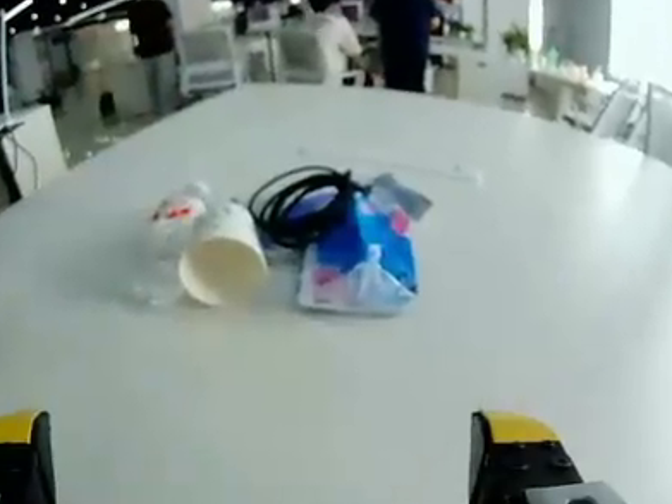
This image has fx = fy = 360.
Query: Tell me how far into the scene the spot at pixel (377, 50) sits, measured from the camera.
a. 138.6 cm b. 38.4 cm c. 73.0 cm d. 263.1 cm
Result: d
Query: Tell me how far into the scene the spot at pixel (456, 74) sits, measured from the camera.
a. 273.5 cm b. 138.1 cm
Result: a
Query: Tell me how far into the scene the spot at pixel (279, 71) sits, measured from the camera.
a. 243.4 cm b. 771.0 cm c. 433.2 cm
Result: a
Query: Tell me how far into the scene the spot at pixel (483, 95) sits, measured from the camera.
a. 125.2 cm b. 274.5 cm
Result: b
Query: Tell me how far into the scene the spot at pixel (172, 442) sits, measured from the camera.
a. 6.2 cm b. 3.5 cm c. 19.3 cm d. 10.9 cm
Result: c
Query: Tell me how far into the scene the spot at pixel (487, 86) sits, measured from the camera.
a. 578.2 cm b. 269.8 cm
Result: b
